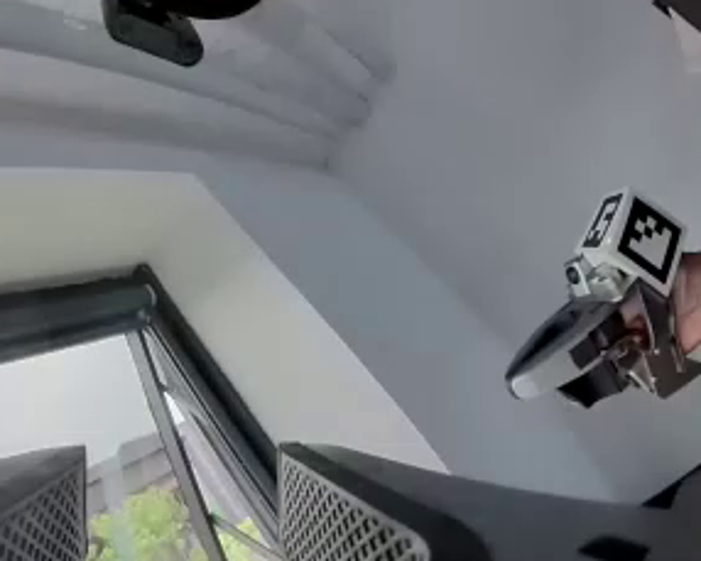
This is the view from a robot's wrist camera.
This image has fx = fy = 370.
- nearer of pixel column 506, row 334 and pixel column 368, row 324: Pixel column 368, row 324.
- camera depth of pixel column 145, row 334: 28 inches.
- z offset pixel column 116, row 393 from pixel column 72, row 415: 4 inches.
